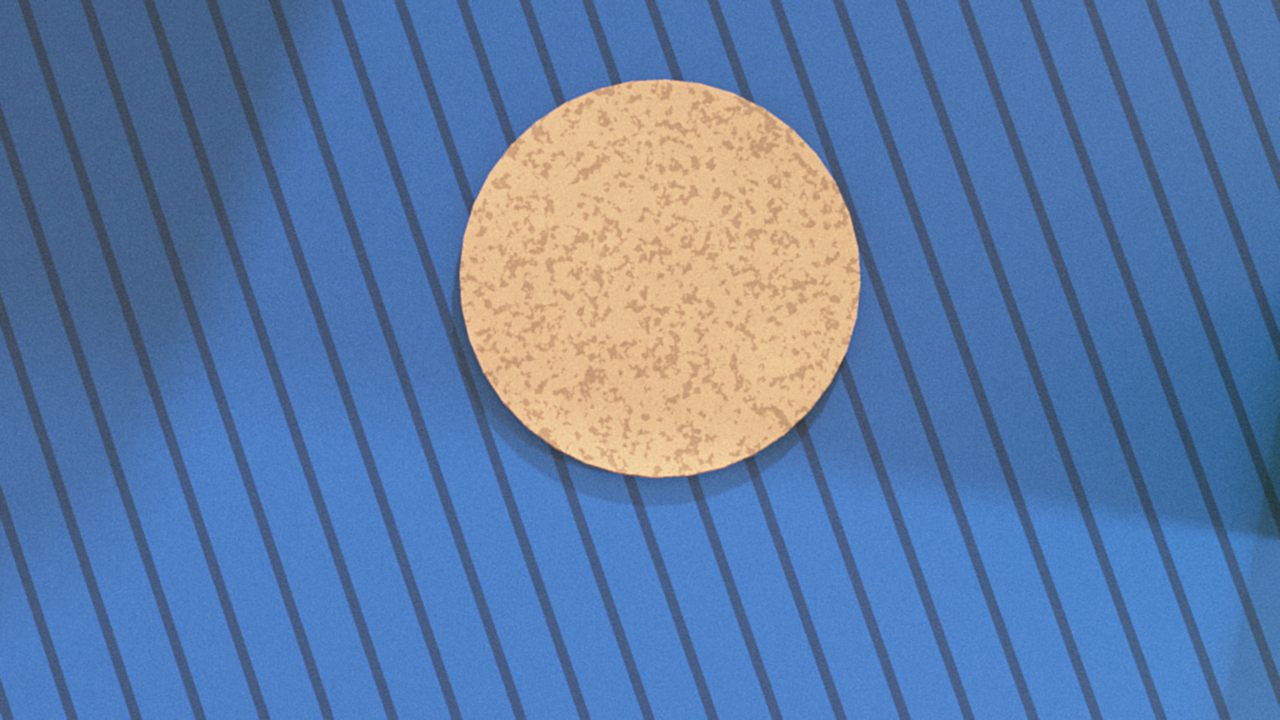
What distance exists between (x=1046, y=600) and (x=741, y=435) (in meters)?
0.075

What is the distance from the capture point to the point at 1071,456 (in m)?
0.794

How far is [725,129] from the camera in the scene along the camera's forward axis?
31.42 inches

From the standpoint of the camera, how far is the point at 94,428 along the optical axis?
0.794 m

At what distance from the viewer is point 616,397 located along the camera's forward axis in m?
0.791

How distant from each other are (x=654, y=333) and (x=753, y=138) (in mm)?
48

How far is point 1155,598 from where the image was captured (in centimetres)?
79.1

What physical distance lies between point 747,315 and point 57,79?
6.34 inches

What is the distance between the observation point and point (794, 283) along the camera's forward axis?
79.4 cm

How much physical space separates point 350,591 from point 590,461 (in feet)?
0.195

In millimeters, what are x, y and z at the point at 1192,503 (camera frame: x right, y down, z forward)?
(120, 31, 793)

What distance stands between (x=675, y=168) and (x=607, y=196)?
0.053 ft

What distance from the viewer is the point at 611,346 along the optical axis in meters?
0.793

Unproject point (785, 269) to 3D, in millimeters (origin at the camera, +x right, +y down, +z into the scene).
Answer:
(32, -20, 795)

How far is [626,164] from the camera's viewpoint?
79.7 centimetres

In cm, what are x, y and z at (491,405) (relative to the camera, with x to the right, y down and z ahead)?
(-3.2, 1.0, 79.5)

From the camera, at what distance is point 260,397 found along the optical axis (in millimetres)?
795

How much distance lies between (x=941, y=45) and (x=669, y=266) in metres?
0.078
